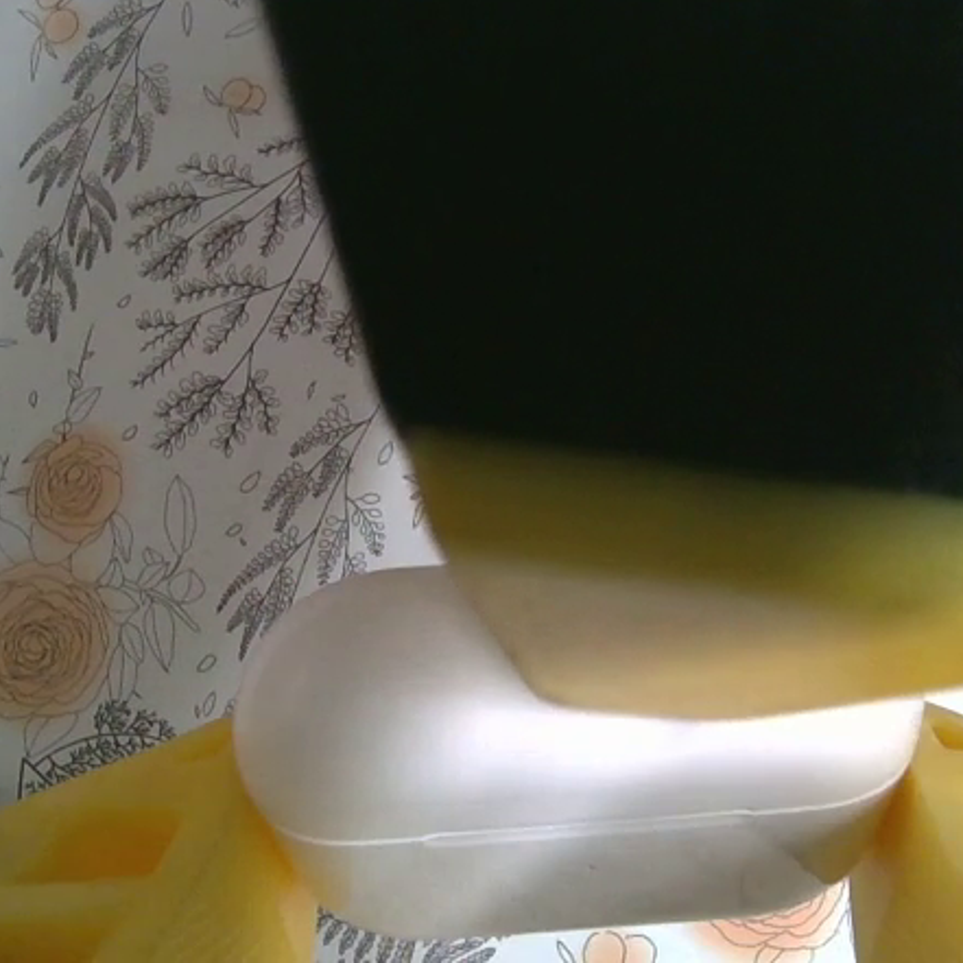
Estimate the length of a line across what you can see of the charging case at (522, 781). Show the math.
Real span ≈ 5.3 cm
Edge pixels: (236, 702), (848, 872)
Span in the image = sqrt((848 - 236)^2 + (872 - 702)^2) = 635 px
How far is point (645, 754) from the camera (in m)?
0.064
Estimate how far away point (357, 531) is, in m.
0.223
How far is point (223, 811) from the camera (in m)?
0.068
